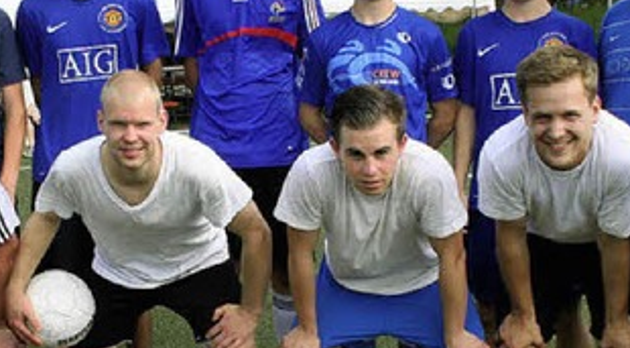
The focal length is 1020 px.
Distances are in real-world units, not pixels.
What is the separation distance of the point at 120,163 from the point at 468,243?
1.38 metres

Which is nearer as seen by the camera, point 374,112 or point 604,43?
point 374,112

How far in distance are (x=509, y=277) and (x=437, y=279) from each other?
254 millimetres

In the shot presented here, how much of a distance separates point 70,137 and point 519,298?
1891mm

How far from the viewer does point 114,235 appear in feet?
11.2

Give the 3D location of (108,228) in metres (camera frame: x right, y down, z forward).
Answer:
(-0.69, 0.18, 3.40)

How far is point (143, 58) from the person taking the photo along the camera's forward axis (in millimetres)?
4271

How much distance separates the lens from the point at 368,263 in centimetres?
342

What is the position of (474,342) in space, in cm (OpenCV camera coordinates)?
(51, 54, 329)

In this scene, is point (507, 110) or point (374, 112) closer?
point (374, 112)

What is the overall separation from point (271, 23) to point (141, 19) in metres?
0.54

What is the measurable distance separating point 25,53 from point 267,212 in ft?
3.96

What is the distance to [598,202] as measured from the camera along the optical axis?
126 inches

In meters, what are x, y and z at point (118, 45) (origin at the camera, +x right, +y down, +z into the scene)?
(-0.80, -0.52, 4.15)

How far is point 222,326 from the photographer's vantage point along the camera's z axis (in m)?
3.37

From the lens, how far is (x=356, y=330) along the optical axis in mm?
3409

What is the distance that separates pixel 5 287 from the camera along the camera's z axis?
3.35 metres

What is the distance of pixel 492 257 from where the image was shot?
12.2 ft

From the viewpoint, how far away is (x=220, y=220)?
3.29m

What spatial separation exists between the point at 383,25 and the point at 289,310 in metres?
1.22
